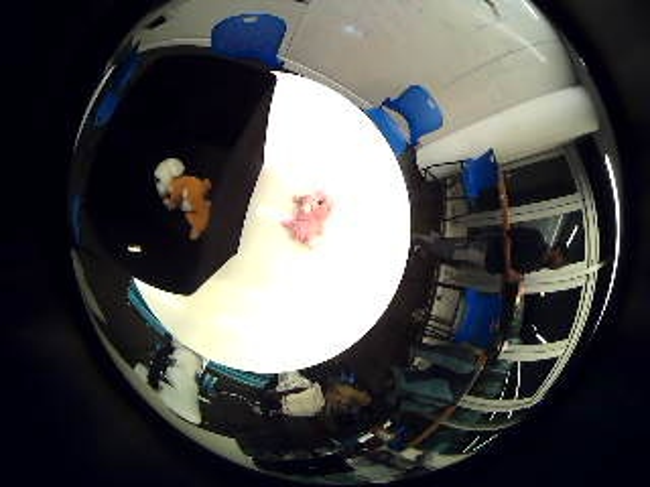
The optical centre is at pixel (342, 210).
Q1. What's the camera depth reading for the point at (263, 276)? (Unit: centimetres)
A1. 34.8

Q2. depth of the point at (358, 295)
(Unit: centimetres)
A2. 47.3

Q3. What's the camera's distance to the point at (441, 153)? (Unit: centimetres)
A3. 165.2

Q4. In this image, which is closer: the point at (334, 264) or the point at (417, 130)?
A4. point at (334, 264)

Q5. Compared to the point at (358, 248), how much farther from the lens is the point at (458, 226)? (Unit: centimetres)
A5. 160.3

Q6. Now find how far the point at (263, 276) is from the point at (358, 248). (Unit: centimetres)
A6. 31.5

